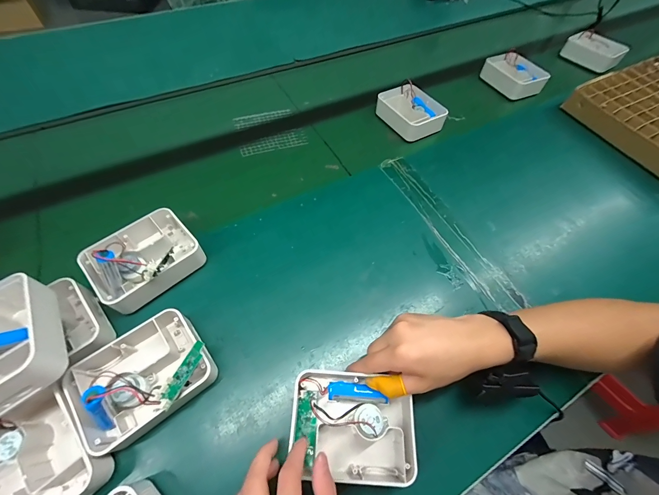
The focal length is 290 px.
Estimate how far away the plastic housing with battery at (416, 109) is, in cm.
63.0
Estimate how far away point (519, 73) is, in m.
0.705
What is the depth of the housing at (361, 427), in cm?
32.2
